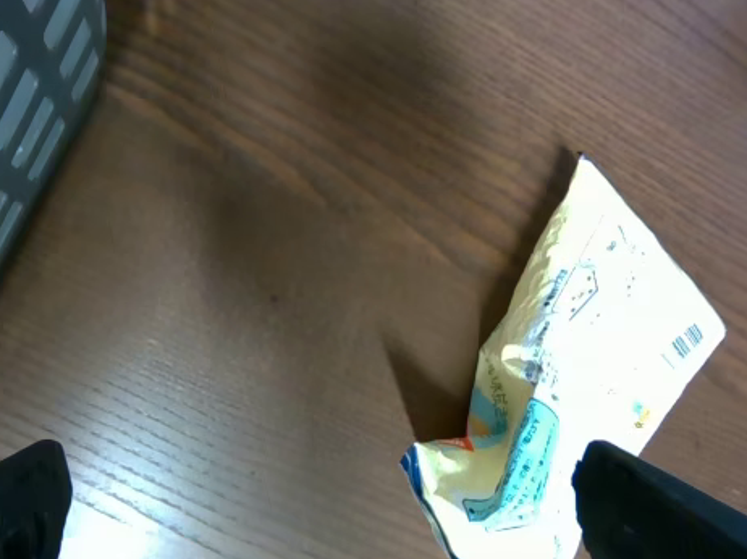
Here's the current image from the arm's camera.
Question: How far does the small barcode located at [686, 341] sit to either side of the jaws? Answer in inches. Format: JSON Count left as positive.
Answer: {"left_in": -7.4}

